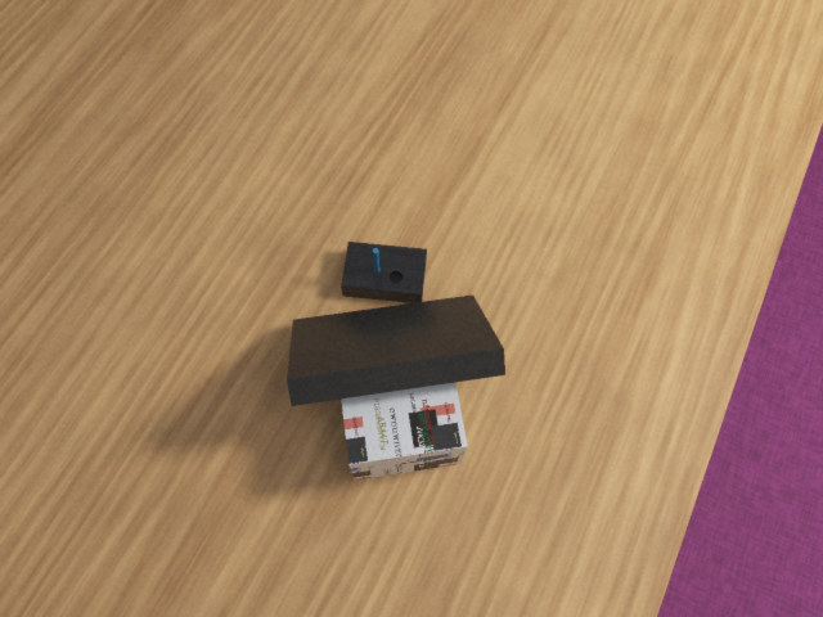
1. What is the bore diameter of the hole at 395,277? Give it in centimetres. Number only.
1.2
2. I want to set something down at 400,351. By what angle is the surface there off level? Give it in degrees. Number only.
45
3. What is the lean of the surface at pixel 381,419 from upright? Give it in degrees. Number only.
90
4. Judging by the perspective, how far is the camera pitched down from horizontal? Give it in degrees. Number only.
67
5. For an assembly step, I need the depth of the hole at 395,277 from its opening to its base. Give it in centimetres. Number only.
0.8
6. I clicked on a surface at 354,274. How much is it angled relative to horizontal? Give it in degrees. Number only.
0
